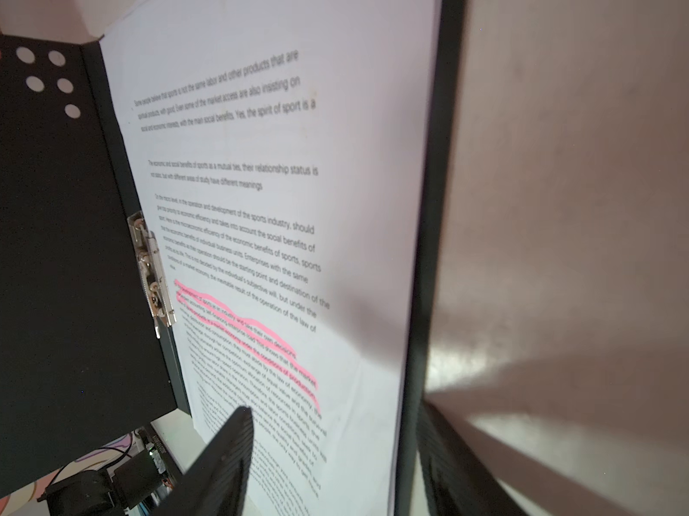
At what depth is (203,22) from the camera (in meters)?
0.107

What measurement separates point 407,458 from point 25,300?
268mm

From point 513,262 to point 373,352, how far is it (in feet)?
0.182

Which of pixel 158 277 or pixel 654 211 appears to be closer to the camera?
pixel 654 211

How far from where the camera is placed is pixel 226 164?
123 millimetres

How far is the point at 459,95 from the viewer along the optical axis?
6.6 cm

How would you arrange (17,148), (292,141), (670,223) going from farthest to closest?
1. (17,148)
2. (292,141)
3. (670,223)

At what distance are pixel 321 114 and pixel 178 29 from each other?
3.41 inches

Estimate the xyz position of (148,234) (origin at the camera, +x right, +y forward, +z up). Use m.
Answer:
(-0.150, 0.214, 0.016)

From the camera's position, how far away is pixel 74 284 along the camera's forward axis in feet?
0.702

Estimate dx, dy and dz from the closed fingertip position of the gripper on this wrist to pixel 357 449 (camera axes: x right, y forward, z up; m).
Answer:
(0.010, 0.031, -0.027)

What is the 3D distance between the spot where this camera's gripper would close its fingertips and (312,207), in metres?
0.067

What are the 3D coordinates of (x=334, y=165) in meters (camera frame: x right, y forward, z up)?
(-0.003, 0.089, 0.027)

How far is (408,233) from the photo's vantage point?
0.083 metres

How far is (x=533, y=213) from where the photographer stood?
0.209 feet

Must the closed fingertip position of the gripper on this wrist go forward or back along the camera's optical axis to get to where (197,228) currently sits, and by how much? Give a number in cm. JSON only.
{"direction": "forward", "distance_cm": 6.6}

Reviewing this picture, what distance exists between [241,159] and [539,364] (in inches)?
4.60

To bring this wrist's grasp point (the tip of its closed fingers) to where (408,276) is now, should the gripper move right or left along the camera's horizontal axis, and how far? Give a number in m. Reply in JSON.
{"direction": "right", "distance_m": 0.024}

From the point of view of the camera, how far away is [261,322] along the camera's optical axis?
14.6cm

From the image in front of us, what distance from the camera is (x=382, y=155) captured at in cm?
8.0

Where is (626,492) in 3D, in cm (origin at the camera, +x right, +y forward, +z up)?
(6.4, 6.8, -5.0)

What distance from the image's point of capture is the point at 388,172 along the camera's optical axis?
81 millimetres

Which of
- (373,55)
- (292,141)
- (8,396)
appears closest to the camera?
(373,55)

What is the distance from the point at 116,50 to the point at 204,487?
219 mm

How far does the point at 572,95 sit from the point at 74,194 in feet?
0.934

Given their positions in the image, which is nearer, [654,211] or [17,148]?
[654,211]

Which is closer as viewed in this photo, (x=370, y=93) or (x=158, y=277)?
(x=370, y=93)
